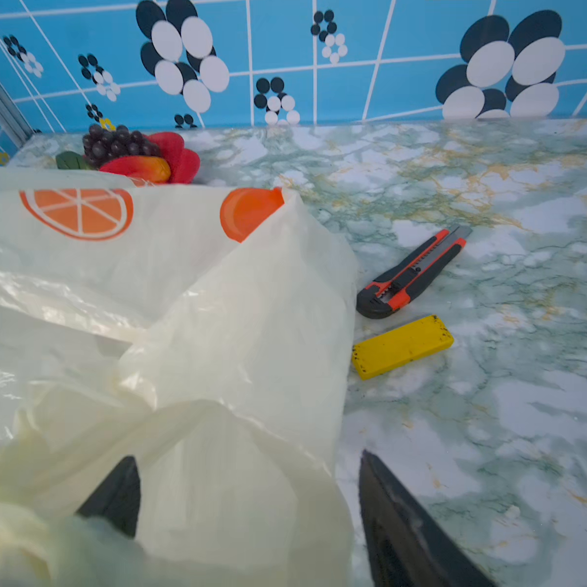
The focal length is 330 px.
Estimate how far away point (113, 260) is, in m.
0.177
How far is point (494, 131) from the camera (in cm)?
46.5
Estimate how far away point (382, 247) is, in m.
0.392
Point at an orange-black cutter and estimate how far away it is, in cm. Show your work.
Pixel: (402, 282)
Edges: (405, 257), (426, 286)
Size in pixels = √((426 - 405)² + (286 - 257)²) = 36 px
Actual size ≈ 3.7 cm
Depth = focal length · actual size / size in pixels = 330 · 3.7 / 36 = 33.9 cm
